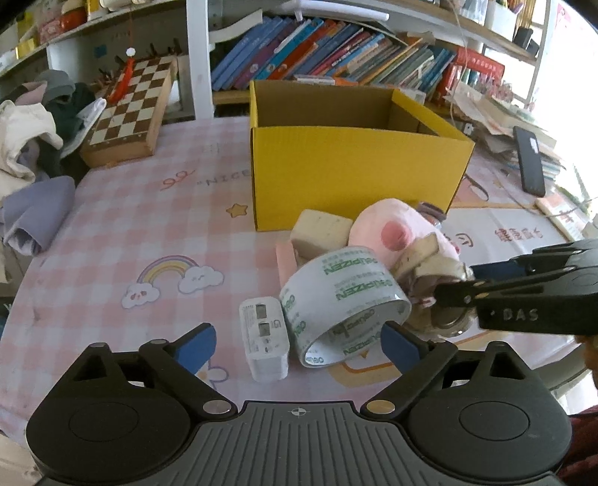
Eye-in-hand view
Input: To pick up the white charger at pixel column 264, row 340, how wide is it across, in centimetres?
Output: 2.8cm or so.
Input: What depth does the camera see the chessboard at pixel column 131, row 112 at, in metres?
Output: I'd estimate 0.389m.
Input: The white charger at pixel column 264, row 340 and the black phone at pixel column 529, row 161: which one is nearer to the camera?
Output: The white charger is in front.
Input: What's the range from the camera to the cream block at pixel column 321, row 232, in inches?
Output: Estimated at 10.3in.
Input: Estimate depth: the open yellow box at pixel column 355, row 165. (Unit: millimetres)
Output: It's about 250mm away.
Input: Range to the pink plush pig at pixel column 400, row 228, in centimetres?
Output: It's about 19.5cm away.
